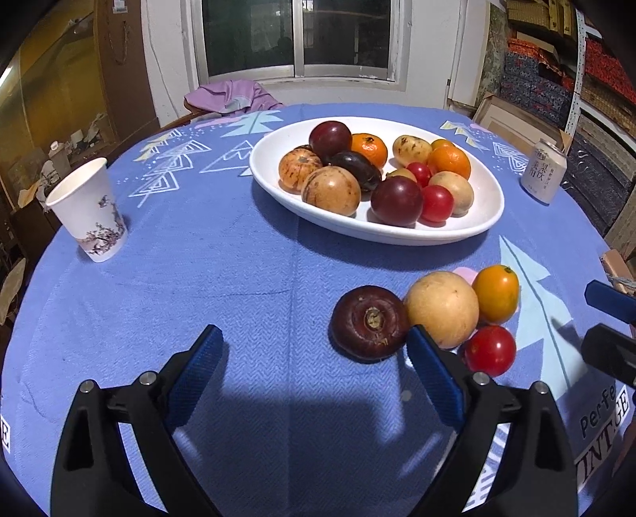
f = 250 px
Q: What's the camera's distance to the plate near (x=469, y=235), in millimeters?
A: 138 mm
Q: How far away does the dark fruit near (x=368, y=322) sit from the point where this was shot, in millimeters?
A: 116 mm
Q: Which of these two is further from the camera: the spot at pixel (x=229, y=269), the spot at pixel (x=432, y=454)?
A: the spot at pixel (x=229, y=269)
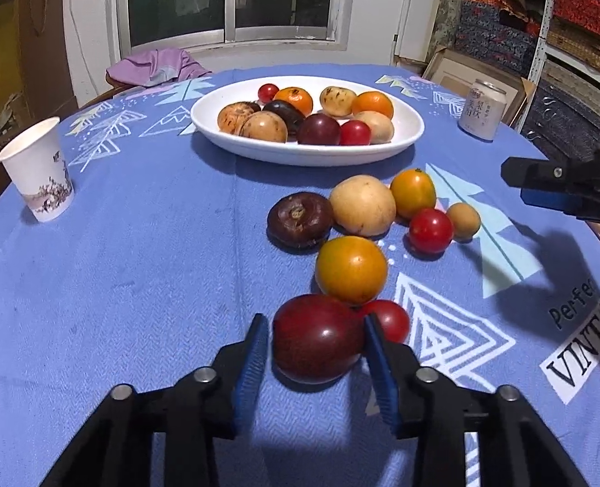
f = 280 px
Q: What's the camera's distance to the orange tomato near (x=350, y=268), in millimeters?
A: 130 mm
Q: How far away does the drink can near (x=481, y=109) sit from the point where this was shot, in millimeters?
A: 323 mm
Q: Which of these two is further from the camera: the pale round fruit near (x=361, y=204), the dark plum near (x=317, y=338)?
A: the pale round fruit
